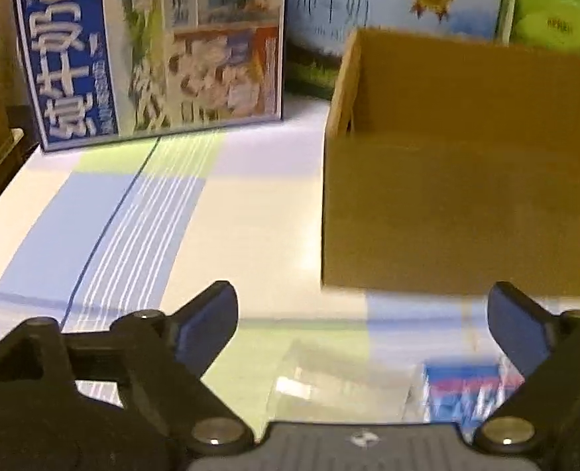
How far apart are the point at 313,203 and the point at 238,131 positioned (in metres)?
0.15

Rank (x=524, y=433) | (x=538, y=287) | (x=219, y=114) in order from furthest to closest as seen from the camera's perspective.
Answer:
(x=219, y=114)
(x=538, y=287)
(x=524, y=433)

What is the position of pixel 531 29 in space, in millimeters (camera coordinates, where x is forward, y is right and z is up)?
(512, 291, 248)

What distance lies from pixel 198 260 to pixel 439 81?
0.28 m

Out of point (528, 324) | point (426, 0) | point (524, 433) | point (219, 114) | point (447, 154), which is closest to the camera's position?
point (524, 433)

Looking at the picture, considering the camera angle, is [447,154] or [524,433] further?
[447,154]

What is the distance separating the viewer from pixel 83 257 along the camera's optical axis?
0.38 m

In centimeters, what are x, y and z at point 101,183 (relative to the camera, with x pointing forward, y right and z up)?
(45.3, -18.4, 4.5)

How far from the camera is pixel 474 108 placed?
0.45 metres

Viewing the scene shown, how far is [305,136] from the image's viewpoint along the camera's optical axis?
0.52 m

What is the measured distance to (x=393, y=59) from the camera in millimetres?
433

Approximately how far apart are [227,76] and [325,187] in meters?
0.25

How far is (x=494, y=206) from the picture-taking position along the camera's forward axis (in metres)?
0.28

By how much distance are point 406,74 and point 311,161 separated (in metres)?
0.13

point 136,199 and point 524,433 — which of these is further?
point 136,199

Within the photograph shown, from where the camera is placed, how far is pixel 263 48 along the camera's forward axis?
18.85 inches

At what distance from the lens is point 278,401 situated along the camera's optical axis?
0.915ft

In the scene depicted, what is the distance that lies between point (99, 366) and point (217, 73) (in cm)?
43.4

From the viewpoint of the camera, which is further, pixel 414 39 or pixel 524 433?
pixel 414 39

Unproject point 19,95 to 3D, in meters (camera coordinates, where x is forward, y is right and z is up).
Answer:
(1.537, -0.990, 0.459)

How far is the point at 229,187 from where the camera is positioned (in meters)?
0.45

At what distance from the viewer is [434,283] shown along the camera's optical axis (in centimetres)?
33.2

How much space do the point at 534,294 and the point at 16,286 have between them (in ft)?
1.29
